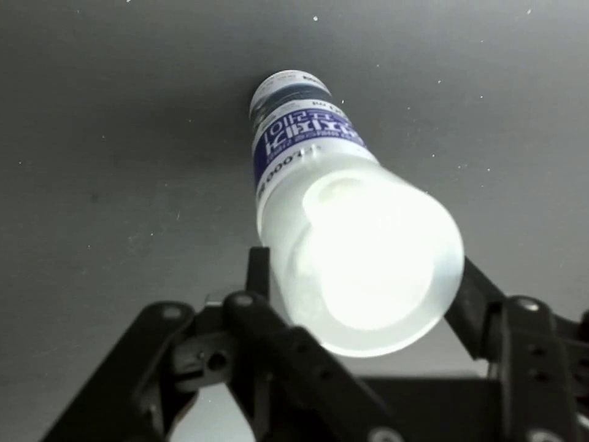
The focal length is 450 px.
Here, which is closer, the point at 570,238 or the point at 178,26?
the point at 178,26

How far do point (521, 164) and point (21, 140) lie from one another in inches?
15.53

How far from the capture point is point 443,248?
0.14 metres

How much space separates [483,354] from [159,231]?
29.9 cm

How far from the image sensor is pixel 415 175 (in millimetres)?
374

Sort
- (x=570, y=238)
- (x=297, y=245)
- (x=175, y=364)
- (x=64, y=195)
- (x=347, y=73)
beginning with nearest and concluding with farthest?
(x=175, y=364), (x=297, y=245), (x=347, y=73), (x=64, y=195), (x=570, y=238)

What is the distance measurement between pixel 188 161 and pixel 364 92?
5.65 inches

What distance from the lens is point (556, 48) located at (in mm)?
334

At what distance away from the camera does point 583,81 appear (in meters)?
0.35

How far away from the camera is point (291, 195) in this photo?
0.514 ft

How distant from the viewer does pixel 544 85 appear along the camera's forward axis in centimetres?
34.7

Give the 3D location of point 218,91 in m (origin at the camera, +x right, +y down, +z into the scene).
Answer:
(-0.056, -0.094, 0.326)

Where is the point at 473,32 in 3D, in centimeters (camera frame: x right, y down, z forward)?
(12.5, -13.3, 32.2)

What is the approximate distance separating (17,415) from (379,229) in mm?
514

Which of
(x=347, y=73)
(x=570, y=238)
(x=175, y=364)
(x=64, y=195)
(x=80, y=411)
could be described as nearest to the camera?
(x=80, y=411)

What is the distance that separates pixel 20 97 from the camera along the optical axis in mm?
315

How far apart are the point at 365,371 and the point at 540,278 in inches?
7.73

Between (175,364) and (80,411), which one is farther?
(175,364)

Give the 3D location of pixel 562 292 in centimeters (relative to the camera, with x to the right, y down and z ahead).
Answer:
(26.3, 7.0, 45.5)

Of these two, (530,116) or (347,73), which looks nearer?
(347,73)

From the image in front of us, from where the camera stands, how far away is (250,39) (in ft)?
1.02

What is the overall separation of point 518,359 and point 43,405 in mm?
521

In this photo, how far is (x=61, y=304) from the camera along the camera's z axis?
409 mm
